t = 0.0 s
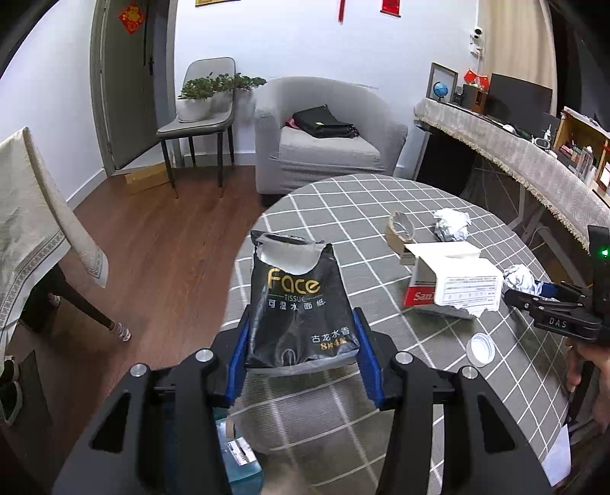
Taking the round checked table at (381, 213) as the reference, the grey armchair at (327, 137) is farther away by 78.7 centimetres.
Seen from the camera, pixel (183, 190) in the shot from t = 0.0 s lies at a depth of 132.5 centimetres.
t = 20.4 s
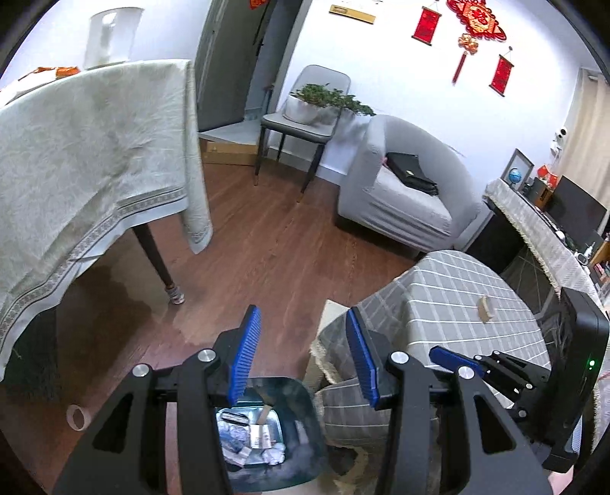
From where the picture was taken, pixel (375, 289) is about 104.9 centimetres away.
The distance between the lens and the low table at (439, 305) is 30.1 centimetres.
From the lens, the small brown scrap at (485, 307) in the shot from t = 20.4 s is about 30.3 centimetres away.
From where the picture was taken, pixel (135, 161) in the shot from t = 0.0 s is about 178.2 centimetres away.
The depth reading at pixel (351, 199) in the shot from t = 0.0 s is 31.5 centimetres.
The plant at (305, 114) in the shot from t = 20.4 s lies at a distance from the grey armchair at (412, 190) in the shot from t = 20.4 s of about 73.5 centimetres.
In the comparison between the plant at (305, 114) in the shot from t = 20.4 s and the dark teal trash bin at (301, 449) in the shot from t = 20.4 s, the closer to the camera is the dark teal trash bin.
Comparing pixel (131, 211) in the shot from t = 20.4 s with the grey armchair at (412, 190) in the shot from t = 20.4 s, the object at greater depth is the grey armchair at (412, 190) in the shot from t = 20.4 s.
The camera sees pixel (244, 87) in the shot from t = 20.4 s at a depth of 214.3 centimetres.
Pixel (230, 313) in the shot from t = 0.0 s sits 17.2 centimetres from the camera.
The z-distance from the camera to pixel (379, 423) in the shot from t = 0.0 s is 11.7 centimetres.
